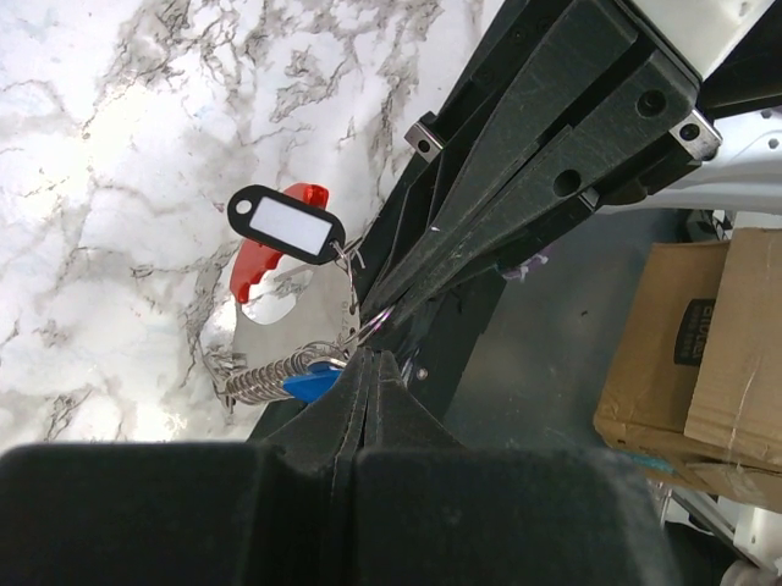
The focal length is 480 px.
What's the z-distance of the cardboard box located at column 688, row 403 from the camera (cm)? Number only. 50.2
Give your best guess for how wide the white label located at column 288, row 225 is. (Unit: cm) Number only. 1.4
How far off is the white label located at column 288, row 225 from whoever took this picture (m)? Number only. 0.191
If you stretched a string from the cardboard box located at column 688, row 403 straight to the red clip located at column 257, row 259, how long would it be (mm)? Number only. 473
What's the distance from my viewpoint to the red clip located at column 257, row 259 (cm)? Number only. 26.4
